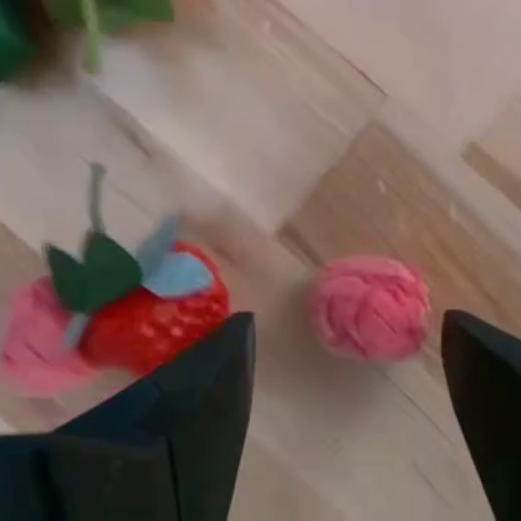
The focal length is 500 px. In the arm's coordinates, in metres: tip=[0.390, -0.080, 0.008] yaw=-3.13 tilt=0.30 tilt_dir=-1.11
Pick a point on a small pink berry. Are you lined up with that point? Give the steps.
Small pink berry: at (371, 307)
Spot straight below the gripper: (354, 331)
Error right in the image ≈ 0.003 m
Error up in the image ≈ 0.005 m
Image right, in the arm's axes = (cos(yaw), sin(yaw)) = (cos(-3.13), sin(-3.13)) = (-1.000, -0.012)
Image up, in the arm's axes = (-sin(yaw), cos(yaw)) = (0.012, -1.000)
Move = error right × image right + error up × image up = 0.003 × (-1.000, -0.012) + 0.005 × (0.012, -1.000) = (-0.003, -0.005) m
Target = tip + move = (0.390, -0.080) + (-0.003, -0.005) = (0.387, -0.085) m
Distance to move = √((-0.003)² + (-0.005)²) = 0.006 m
Lined up (within 0.02 m)? 0.006 < 0.02, so yes
